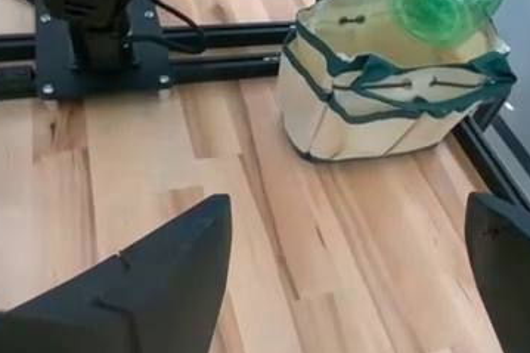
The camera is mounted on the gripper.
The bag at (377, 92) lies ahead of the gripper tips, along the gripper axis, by 28.1 centimeters.
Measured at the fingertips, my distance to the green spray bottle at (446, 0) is 29.6 centimeters.
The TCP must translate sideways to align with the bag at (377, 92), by 4.6 centimeters right.
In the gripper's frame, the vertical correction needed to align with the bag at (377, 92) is 5.2 centimeters down.
